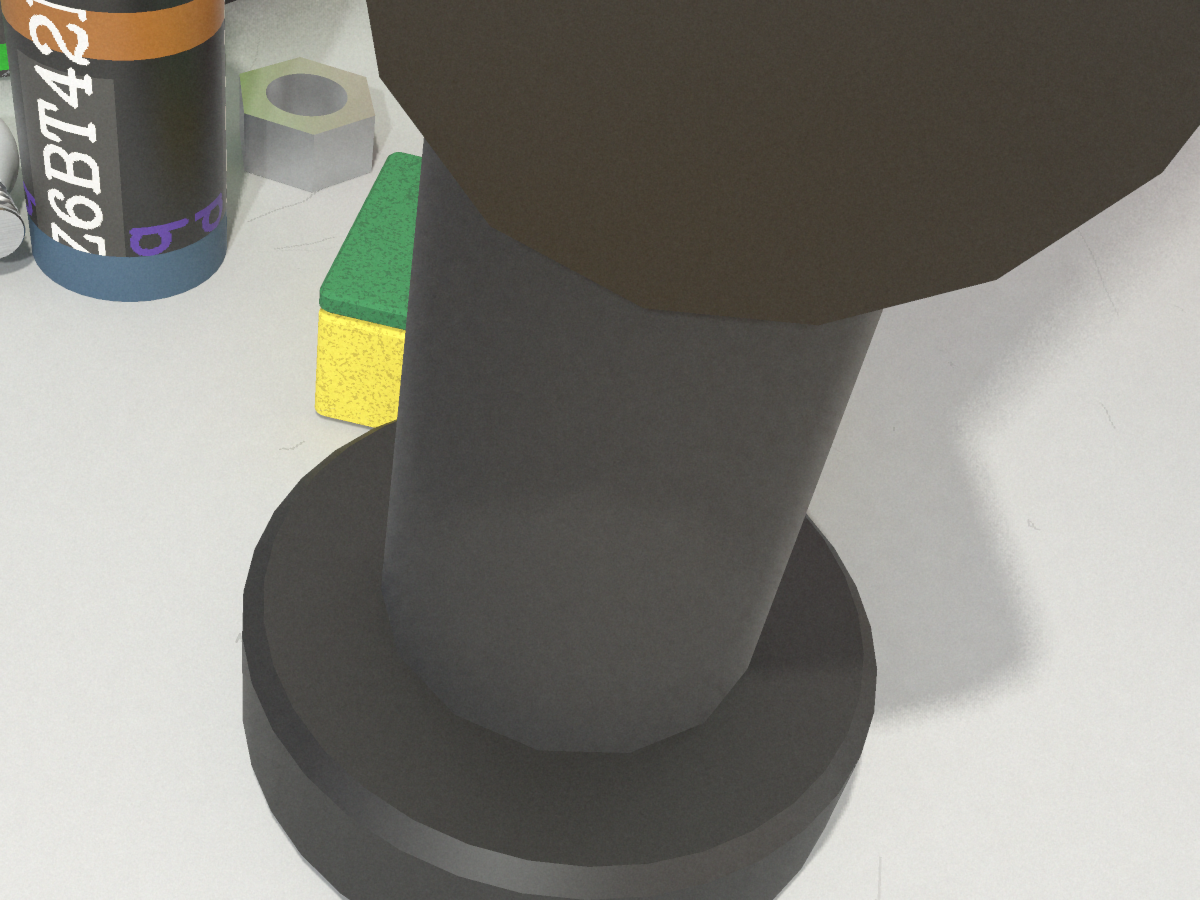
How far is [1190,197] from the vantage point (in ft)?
1.733

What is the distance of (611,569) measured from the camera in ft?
0.768

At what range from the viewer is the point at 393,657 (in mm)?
277

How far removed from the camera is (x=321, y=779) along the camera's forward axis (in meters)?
0.259

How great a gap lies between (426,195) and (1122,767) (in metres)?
0.214

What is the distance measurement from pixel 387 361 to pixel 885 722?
0.145 meters

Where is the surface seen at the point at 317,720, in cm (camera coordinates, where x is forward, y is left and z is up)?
(26.4, 5.1, -4.9)

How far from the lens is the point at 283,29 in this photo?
50.8cm

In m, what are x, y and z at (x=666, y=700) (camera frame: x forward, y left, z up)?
(0.264, -0.012, -0.045)

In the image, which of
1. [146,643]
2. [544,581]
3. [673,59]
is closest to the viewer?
[673,59]

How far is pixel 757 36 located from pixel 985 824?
0.705ft

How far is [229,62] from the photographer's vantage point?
1.597ft

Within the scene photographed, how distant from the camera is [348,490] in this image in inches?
12.08

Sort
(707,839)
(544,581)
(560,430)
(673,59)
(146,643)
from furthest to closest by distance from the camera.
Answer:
1. (146,643)
2. (707,839)
3. (544,581)
4. (560,430)
5. (673,59)

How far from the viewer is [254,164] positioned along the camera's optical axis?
44.0 centimetres

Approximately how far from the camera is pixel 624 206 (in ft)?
0.546

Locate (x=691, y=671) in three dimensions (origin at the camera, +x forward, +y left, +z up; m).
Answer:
(0.261, -0.016, -0.040)

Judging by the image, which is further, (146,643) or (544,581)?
(146,643)

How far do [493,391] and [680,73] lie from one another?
7.5cm

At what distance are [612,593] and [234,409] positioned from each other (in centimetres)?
16.4

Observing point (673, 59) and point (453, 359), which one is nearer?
point (673, 59)

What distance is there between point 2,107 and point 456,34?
346mm

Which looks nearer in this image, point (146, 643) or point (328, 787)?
point (328, 787)
